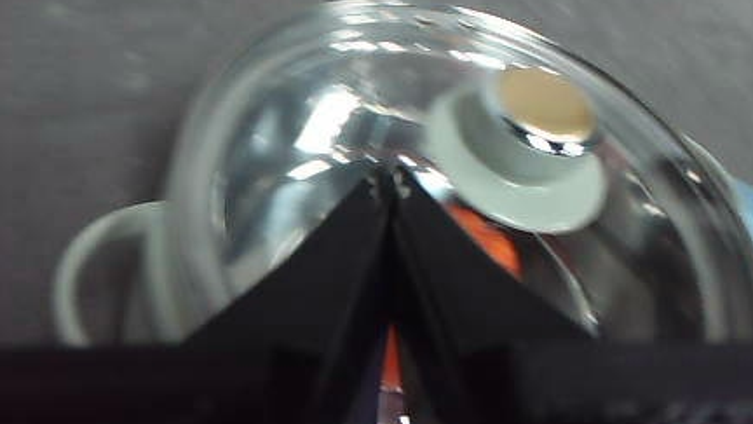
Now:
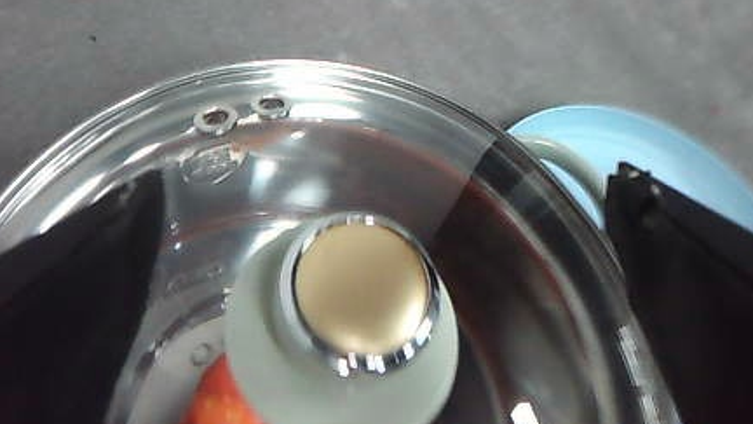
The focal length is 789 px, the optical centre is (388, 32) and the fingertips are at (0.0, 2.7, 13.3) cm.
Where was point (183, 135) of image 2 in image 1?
[400, 31]
